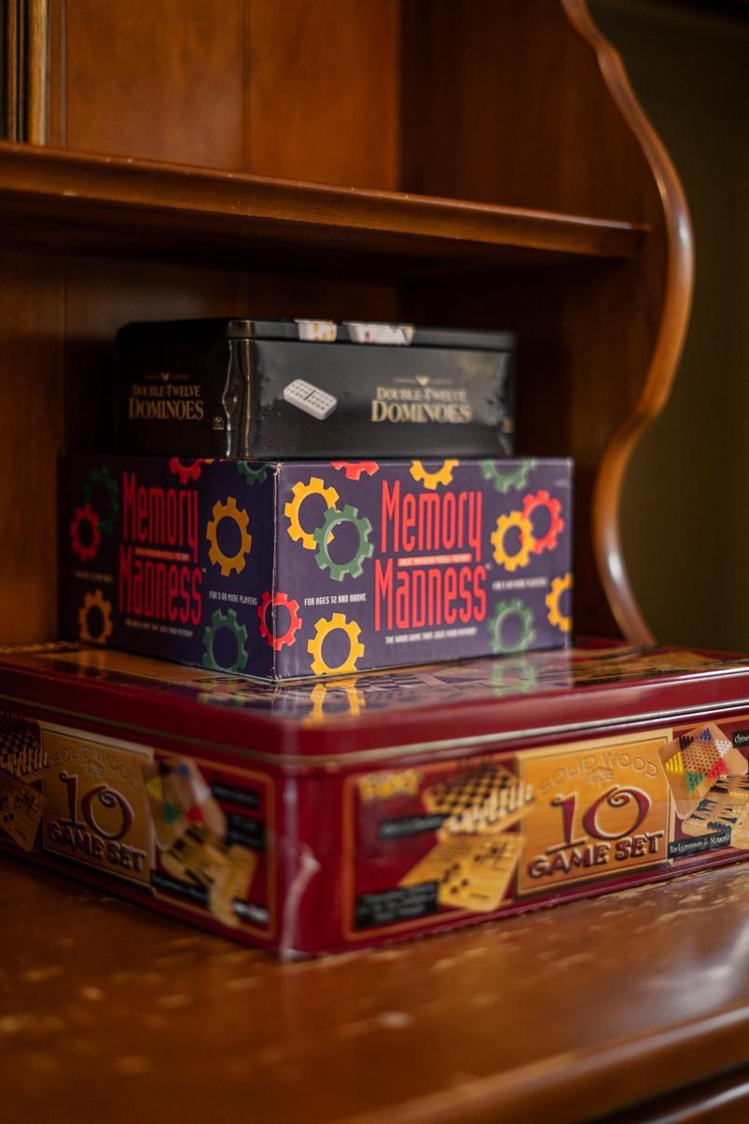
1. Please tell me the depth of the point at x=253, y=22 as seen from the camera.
Approx. 127.4 centimetres
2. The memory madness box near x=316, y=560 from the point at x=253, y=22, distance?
Approx. 37.6 centimetres
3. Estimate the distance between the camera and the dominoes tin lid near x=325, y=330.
Approx. 112.8 centimetres
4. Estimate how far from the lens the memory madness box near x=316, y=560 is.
Approx. 108.0 centimetres
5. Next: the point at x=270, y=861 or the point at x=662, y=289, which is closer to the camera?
The point at x=270, y=861
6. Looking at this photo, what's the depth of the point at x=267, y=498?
Approx. 106.4 centimetres
